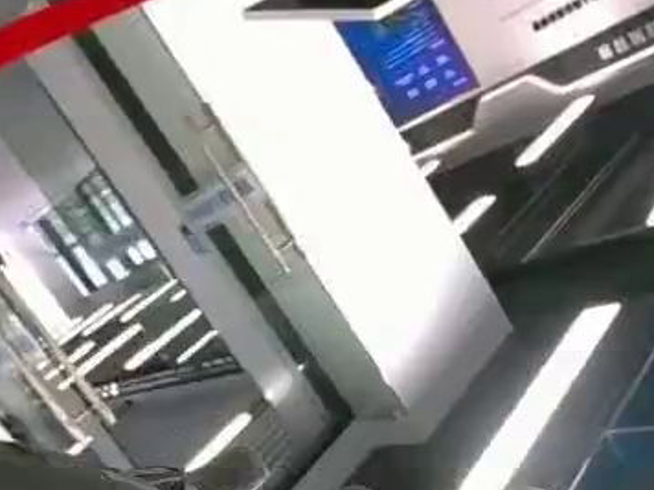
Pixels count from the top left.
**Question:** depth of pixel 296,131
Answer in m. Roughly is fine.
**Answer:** 3.41 m.

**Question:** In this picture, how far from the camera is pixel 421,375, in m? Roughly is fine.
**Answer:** 3.56 m.

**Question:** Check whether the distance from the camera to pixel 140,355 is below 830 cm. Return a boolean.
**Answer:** True

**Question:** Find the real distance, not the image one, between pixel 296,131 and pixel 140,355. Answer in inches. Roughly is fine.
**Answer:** 57 in.

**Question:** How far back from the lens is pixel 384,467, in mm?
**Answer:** 3484 mm.

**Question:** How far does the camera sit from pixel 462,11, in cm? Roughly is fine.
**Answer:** 696 cm.

